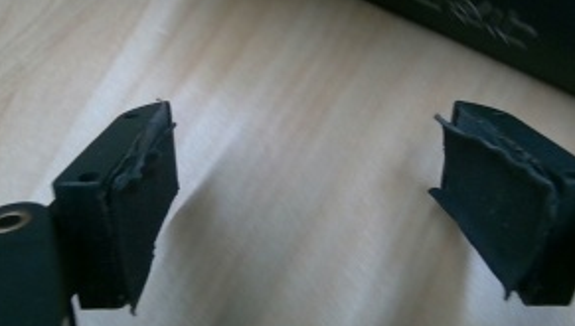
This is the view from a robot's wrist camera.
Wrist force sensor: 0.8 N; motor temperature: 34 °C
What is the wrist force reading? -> 0.8 N
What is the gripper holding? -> Nothing.
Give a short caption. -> Two black gripper fingers with ragged edges above a light wood-grain surface.
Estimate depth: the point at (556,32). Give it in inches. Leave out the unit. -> 4.0
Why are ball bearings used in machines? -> They reduce friction between moving parts so that they turn smoothly.
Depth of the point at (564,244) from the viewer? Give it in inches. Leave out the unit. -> 2.7
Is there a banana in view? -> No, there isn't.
